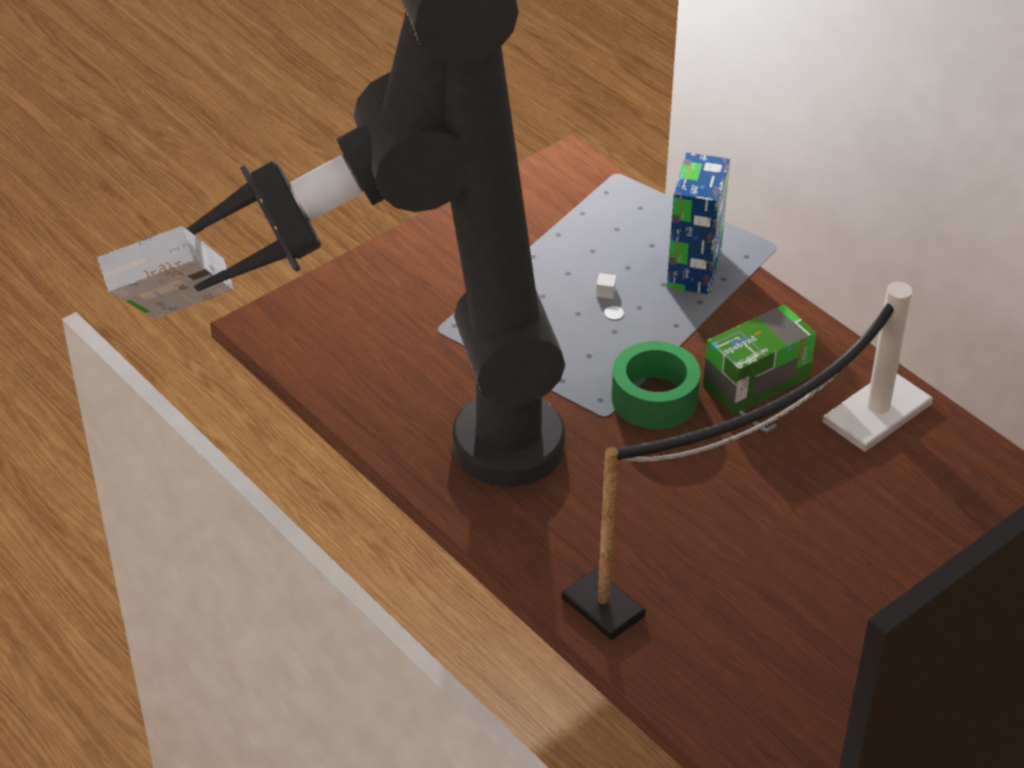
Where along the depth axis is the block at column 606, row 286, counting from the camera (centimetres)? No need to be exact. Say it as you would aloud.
two hundred sixty-six centimetres
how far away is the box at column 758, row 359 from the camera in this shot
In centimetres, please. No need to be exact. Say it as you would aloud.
two hundred forty-eight centimetres
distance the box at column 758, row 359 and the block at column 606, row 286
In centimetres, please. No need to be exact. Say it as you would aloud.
twenty-seven centimetres
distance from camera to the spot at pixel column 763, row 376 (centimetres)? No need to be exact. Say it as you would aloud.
two hundred fifty centimetres
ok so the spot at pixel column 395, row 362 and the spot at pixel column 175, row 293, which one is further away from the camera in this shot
the spot at pixel column 395, row 362
